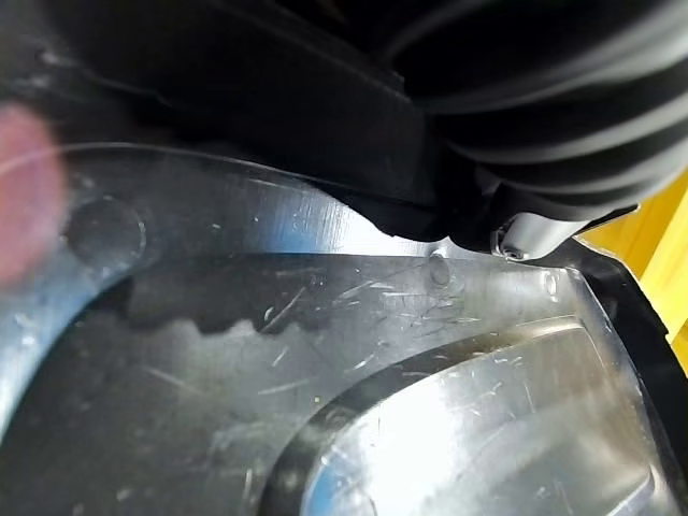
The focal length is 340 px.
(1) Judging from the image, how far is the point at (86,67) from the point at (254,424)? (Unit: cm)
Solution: 8.5 centimetres.
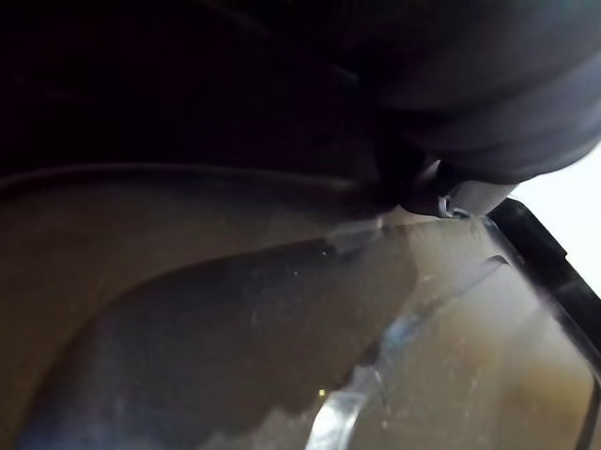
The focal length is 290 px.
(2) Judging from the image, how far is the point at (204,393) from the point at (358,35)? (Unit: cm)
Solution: 8.1 centimetres.
